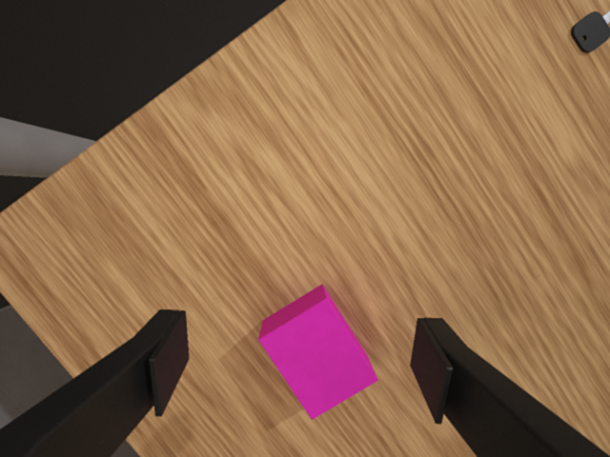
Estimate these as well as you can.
The lateral correction needed for the key @ x=591, y=31 is to the right.
The up/down offset of the key @ x=591, y=31 from the tool axis, in the gripper's own frame, is 15.8 cm up.
The forward distance from the fingertips along the approach axis to the box @ x=316, y=352 is 10.0 cm.
